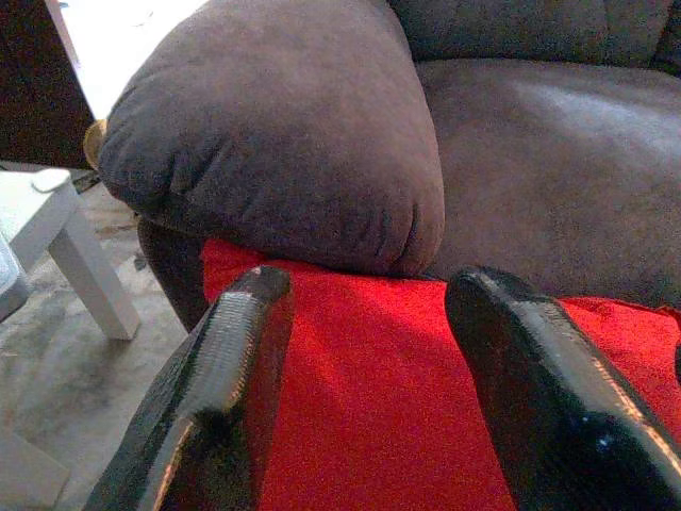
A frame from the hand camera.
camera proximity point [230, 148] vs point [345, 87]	point [230, 148]
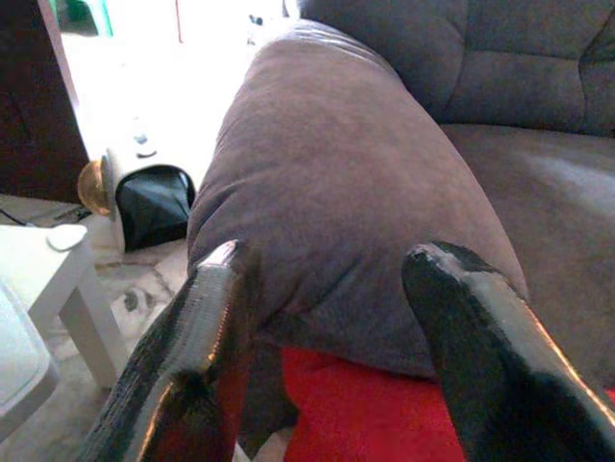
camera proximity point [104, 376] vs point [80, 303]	point [80, 303]
